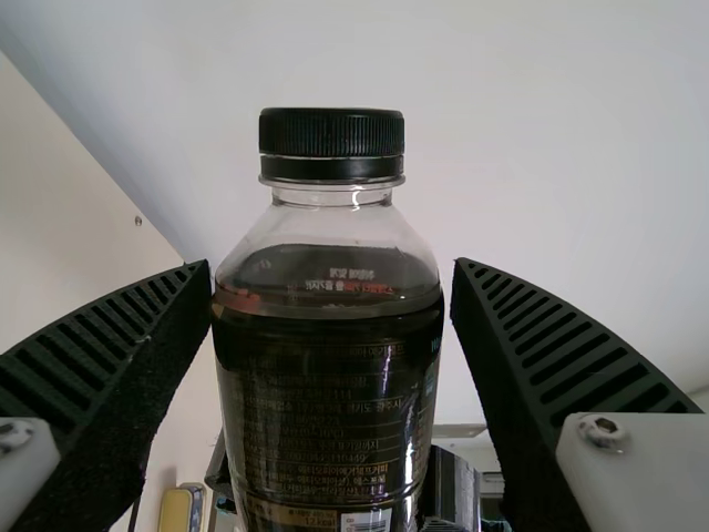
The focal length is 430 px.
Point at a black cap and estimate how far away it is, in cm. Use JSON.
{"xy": [306, 144], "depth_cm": 10.1}
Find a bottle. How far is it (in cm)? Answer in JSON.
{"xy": [328, 299], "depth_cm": 9.8}
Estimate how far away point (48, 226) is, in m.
0.474
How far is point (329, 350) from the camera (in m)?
0.096
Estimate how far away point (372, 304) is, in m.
0.098
